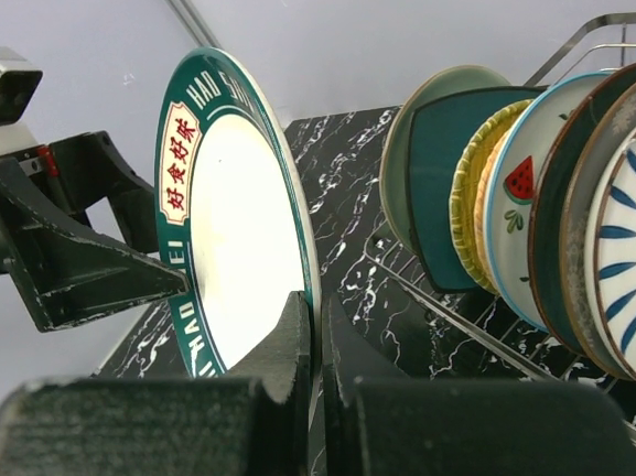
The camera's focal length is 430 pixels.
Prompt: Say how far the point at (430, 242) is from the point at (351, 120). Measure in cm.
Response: 53.6

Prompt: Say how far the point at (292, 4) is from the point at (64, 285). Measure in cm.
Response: 66.4

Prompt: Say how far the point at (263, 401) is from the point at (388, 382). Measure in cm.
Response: 1.3

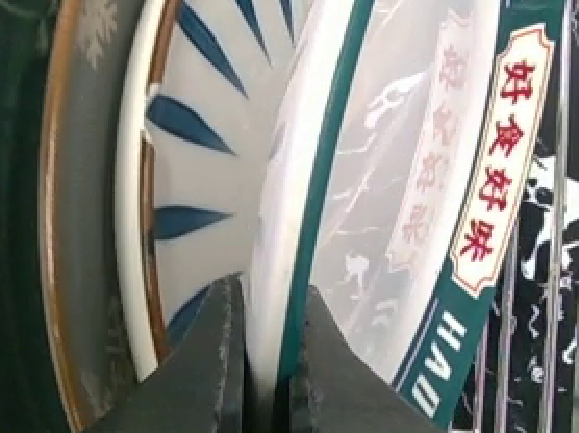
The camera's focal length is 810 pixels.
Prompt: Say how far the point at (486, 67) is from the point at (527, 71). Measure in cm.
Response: 2.0

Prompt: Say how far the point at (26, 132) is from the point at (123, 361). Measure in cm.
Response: 4.8

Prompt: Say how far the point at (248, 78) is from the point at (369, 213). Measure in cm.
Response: 4.7

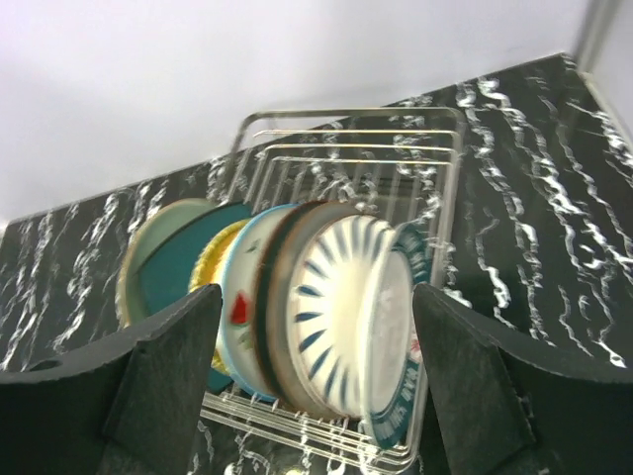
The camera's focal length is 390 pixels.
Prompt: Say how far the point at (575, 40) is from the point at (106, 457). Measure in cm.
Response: 73.7

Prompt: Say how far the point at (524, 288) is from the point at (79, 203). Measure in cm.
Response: 81.1

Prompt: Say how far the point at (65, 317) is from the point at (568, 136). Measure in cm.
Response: 83.5

